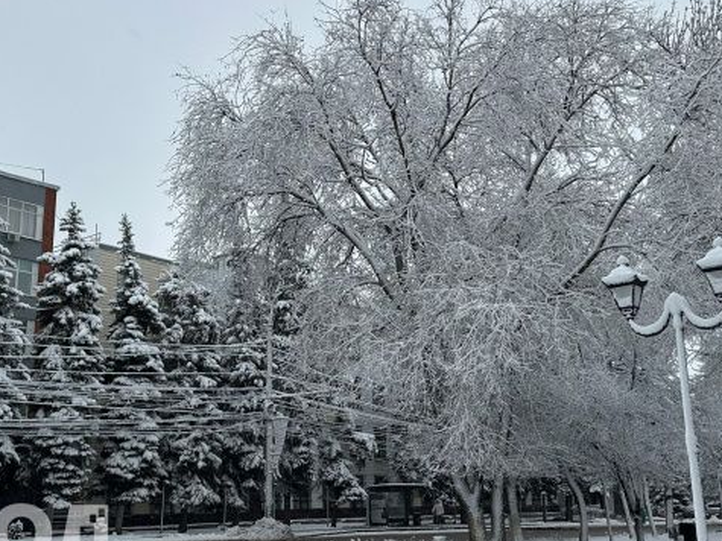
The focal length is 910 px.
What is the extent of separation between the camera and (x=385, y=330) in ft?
64.3

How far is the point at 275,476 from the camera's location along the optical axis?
148ft

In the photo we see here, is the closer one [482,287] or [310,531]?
[482,287]

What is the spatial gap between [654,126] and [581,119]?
2.82 m

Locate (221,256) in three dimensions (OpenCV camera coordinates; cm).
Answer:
(-355, -37, 2287)

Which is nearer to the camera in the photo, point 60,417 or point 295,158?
point 295,158

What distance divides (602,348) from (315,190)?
24.8 ft

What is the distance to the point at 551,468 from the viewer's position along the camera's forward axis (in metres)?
22.5

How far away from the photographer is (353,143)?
2160 centimetres

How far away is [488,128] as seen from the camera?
20.5 meters

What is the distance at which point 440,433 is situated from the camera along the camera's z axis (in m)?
18.9

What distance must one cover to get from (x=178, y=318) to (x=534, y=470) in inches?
1071

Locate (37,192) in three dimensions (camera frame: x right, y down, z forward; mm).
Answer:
(-17408, -4218, 47935)

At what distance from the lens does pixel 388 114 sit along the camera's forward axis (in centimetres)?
2120

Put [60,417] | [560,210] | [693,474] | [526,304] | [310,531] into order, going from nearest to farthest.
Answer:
[693,474], [526,304], [560,210], [60,417], [310,531]

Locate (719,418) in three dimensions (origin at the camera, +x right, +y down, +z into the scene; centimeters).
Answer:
(1196, 496, 3104)

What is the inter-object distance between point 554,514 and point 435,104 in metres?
61.4

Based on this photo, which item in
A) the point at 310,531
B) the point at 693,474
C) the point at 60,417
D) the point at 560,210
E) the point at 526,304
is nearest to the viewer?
the point at 693,474

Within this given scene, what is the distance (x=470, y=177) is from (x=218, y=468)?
26.6 metres

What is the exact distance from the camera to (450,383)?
56.8 feet

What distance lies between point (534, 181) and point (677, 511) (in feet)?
189

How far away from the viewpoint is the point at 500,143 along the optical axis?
2078 cm

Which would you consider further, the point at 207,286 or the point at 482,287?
the point at 207,286
